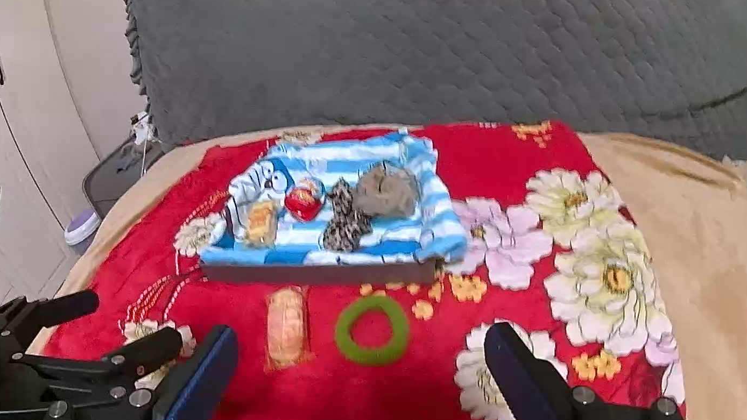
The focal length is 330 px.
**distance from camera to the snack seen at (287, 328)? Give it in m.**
The snack seen at (287, 328) sits about 0.320 meters away.

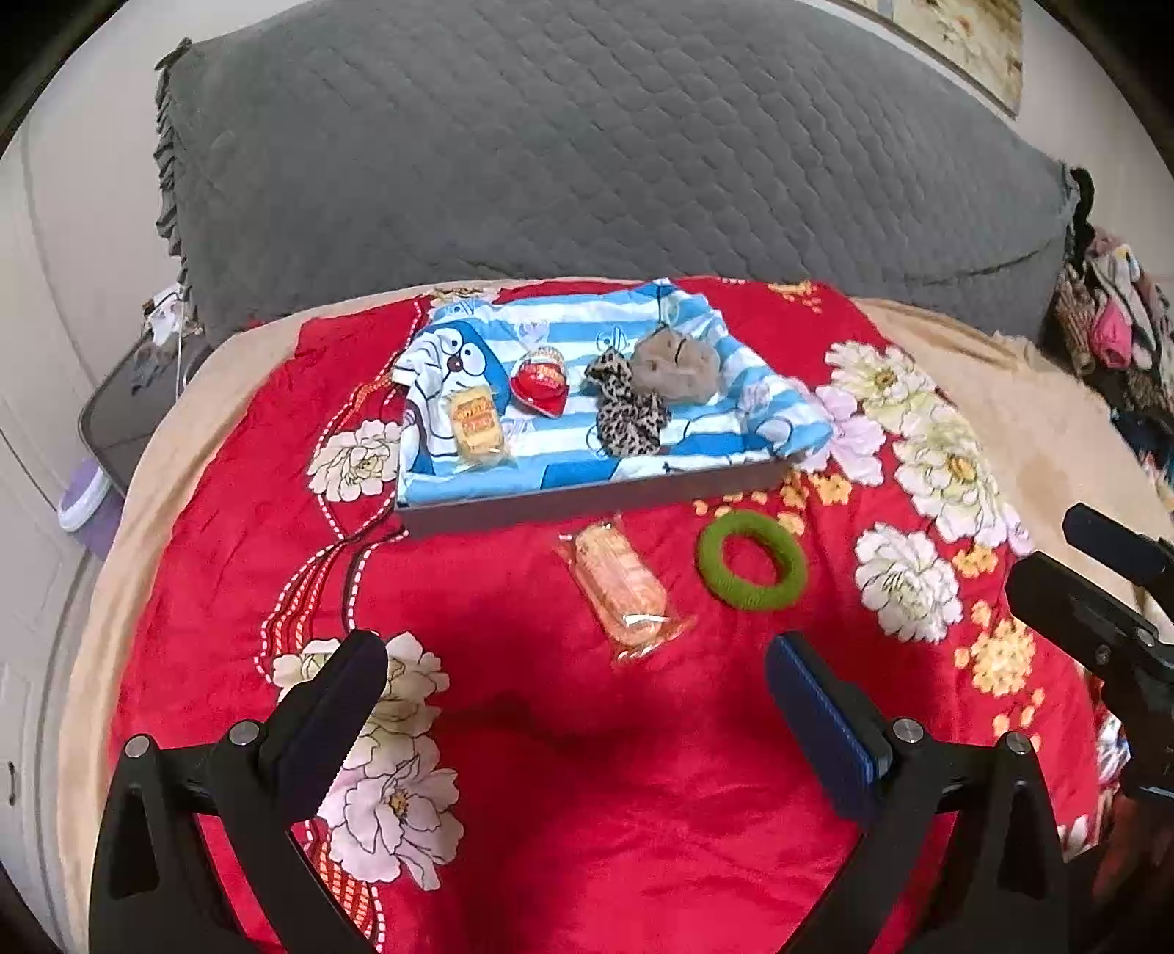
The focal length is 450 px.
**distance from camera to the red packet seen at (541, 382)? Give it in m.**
The red packet seen at (541, 382) sits about 0.379 meters away.

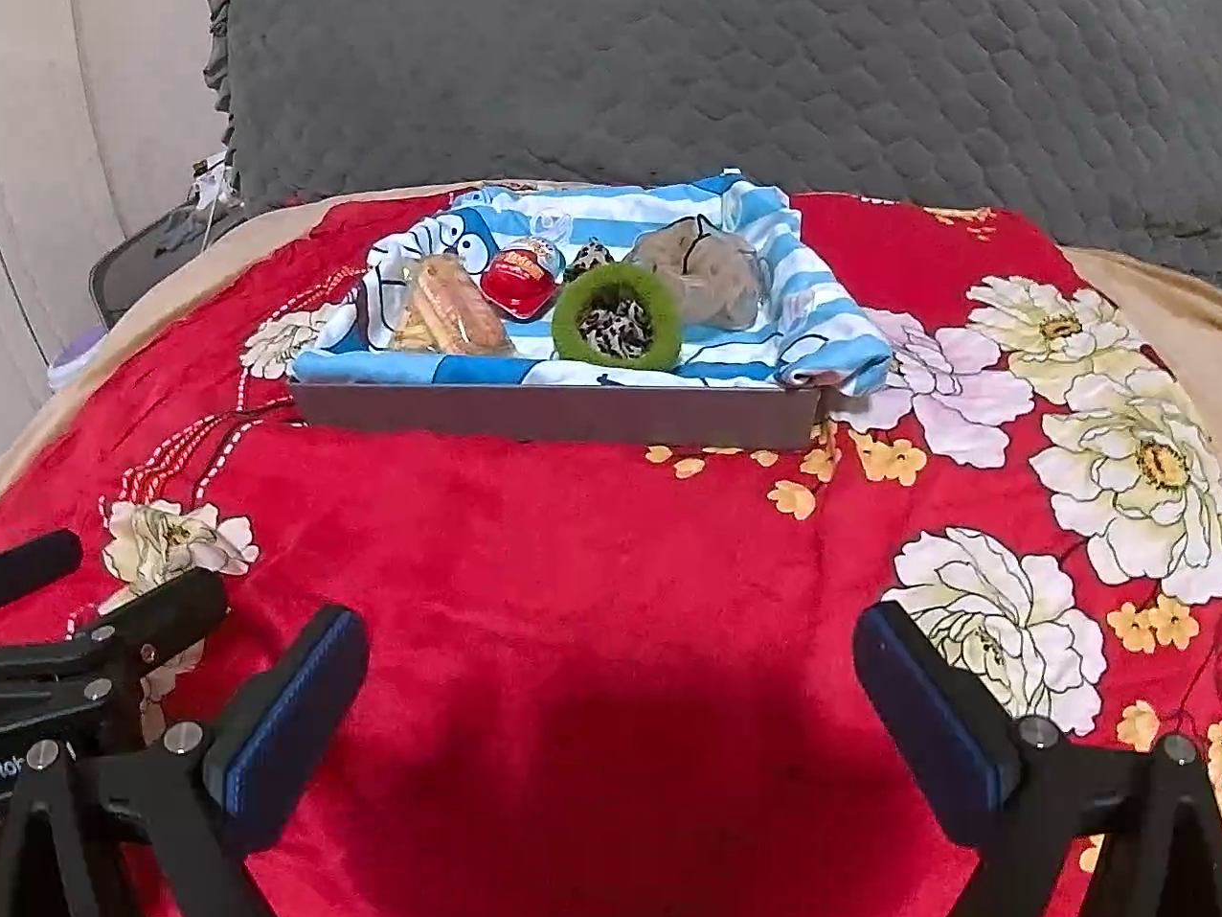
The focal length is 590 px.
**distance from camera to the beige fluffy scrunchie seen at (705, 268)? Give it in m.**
The beige fluffy scrunchie seen at (705, 268) sits about 0.342 meters away.

